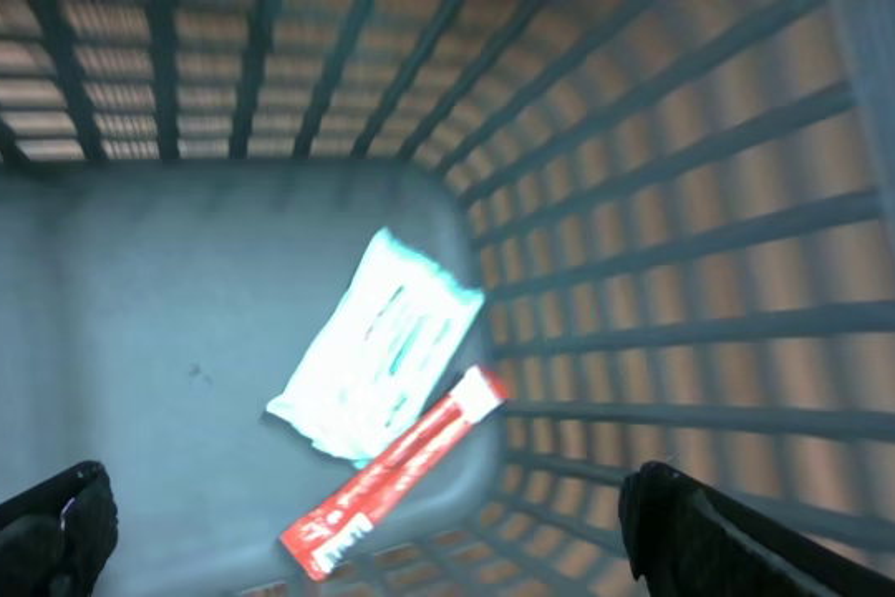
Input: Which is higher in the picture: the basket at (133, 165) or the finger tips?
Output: the basket at (133, 165)
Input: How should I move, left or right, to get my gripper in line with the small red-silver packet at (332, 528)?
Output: left
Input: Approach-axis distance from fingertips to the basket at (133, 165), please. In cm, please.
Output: 21.9 cm
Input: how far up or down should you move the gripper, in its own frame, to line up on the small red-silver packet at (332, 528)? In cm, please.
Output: down 16.5 cm
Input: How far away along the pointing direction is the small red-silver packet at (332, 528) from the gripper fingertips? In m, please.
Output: 0.134 m
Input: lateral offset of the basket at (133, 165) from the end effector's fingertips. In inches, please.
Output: left 5.1 in
